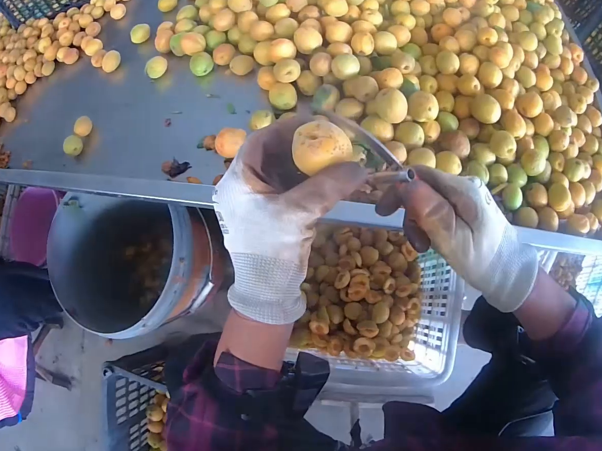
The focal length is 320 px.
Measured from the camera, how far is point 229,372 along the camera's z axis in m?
0.220

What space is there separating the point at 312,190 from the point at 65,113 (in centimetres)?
66.0

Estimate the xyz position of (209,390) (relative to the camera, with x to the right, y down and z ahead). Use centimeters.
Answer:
(-7.9, 13.9, 23.2)

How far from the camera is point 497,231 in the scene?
19.8cm

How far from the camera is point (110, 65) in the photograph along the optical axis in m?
0.485

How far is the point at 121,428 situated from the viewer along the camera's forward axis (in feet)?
1.716

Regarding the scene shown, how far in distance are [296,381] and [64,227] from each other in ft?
2.008

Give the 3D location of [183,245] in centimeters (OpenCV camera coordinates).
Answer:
(-18.8, 3.2, 47.9)

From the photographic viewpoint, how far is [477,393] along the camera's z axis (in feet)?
1.160

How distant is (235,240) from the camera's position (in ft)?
0.710

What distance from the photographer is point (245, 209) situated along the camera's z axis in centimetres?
21.4

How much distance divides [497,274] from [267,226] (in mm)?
172

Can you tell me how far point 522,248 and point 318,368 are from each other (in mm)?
205

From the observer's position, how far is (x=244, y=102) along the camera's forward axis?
0.480 metres

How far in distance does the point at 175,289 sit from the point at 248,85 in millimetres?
356

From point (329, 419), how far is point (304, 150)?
768mm

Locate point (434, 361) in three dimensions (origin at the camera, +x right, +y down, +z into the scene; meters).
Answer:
(0.265, 0.276, 0.548)

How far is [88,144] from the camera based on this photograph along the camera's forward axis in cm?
47.8
